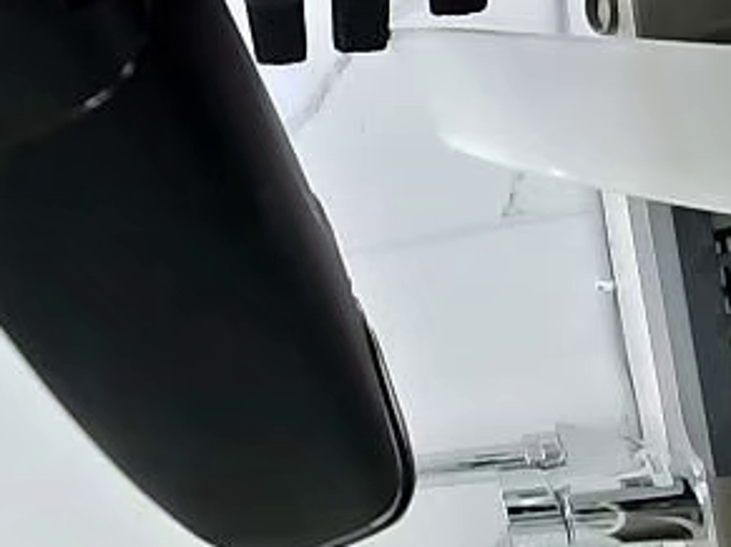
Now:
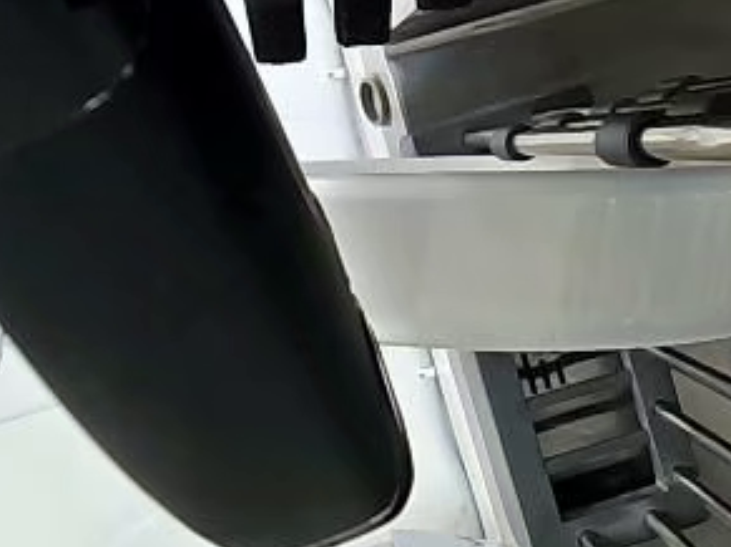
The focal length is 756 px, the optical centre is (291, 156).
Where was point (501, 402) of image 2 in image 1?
[698, 313]
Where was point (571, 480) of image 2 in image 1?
out of view
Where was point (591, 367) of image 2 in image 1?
out of view
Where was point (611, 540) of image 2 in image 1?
out of view
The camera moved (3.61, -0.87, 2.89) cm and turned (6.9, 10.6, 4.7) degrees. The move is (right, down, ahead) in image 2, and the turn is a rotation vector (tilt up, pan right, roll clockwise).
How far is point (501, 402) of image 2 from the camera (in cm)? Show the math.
Match in image 1: (698, 313)
Lens distortion: small
Without the rotation = (698, 313) rotated by (-6.9, -10.6, -4.7) degrees = (555, 367)
Parallax in x = 555 − 501 = 54 px
Pixels from centre = 555 − 291 = 264 px
Depth = (focal length × move right − pixels from centre × move ahead) / parallax = (756 × 3.61 − 264 × 2.89) / 54 = (2729.16 − 762.96) / 54 = 1966.2 / 54 = 36.4 cm
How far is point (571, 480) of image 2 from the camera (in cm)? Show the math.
Match in image 1: out of view, so can't triangulate
Depth ≈ 38.0 cm
